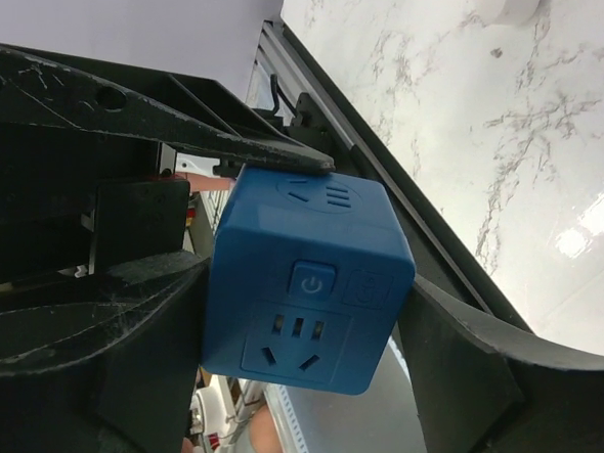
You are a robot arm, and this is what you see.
the point at column 103, row 423 or the point at column 425, row 420 in front: point at column 103, row 423
distance to the point at column 68, row 135 minus distance to the point at column 455, row 362 (inches): 2.4
camera depth of the point at column 412, row 409 (inches): 17.1
camera-to-point at column 231, row 322 distance (inches): 4.7
the point at column 33, row 209 distance from lens (inches): 5.8
Euclidean the point at column 425, row 420–the point at column 231, row 322 (inches): 2.4
